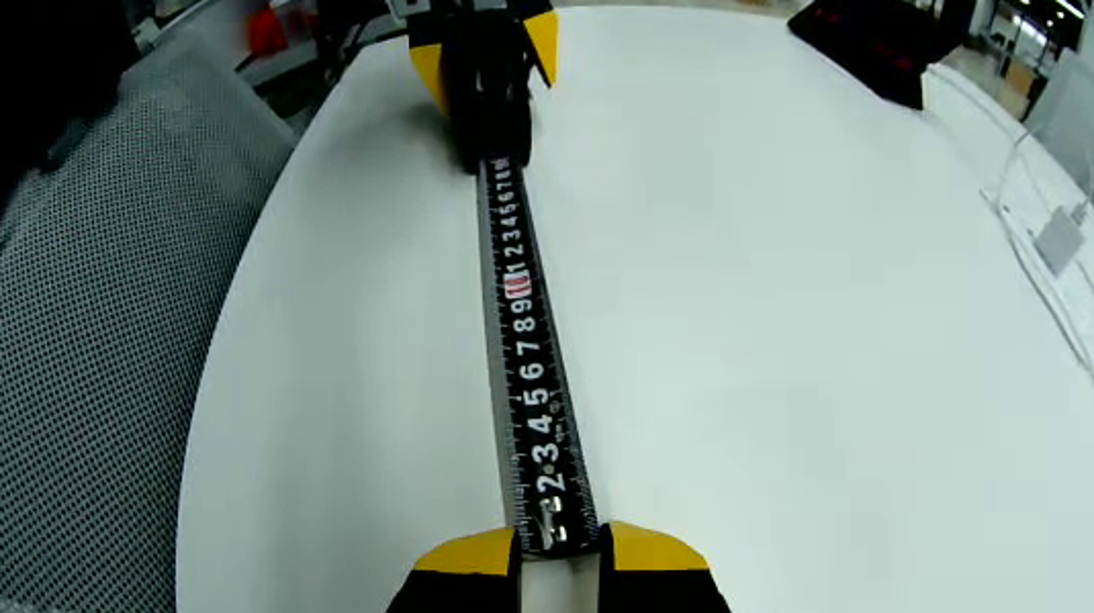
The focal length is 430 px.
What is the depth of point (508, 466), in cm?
13.4
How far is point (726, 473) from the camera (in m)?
0.13
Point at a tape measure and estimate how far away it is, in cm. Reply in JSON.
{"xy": [549, 507], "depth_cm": 11.8}
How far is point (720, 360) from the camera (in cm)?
15.3
